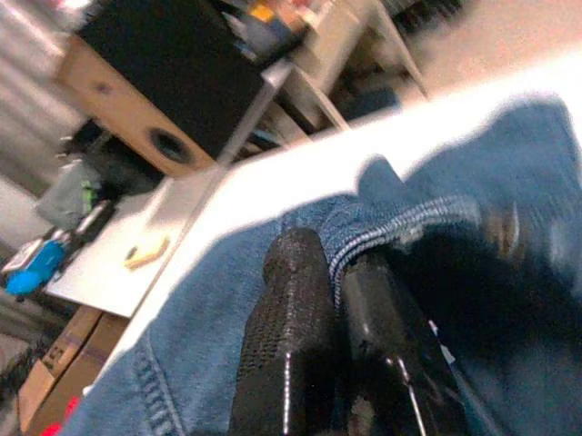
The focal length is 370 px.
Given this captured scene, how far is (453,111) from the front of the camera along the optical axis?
0.40 metres

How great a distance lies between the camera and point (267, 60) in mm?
916

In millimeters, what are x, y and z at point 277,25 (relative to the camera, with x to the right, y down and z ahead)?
(-39, -505, 950)

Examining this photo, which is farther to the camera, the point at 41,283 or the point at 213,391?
the point at 41,283

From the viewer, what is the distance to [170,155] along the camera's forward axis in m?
0.83

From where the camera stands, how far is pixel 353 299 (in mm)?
66

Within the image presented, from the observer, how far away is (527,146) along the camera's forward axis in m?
0.27

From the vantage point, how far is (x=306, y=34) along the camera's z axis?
865mm

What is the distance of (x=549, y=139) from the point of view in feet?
0.86

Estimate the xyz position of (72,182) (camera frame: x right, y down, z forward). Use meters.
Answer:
(-0.699, -0.121, 1.163)

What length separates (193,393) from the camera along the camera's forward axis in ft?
0.41

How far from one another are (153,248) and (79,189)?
669mm

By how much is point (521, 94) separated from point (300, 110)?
736 mm

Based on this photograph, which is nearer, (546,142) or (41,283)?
(546,142)

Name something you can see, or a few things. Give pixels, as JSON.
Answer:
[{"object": "denim", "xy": [401, 226]}]

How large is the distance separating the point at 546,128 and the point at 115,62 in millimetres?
668

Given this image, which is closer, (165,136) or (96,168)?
(165,136)

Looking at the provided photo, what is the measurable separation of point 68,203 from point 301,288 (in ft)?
4.28
